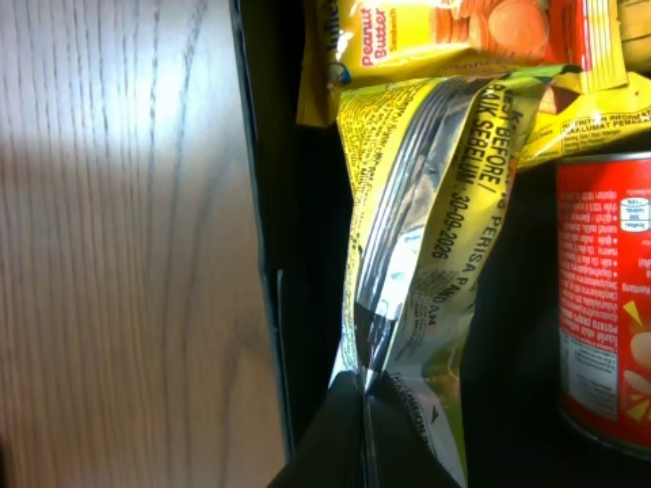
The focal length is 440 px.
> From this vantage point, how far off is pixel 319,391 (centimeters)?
~17.8 centimeters
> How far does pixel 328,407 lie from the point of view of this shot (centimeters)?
~7.7 centimeters
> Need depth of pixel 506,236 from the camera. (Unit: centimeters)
~19.7 centimeters
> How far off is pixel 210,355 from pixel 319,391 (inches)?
~3.1 inches
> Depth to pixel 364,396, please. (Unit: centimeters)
~8.1 centimeters
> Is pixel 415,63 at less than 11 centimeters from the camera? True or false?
false
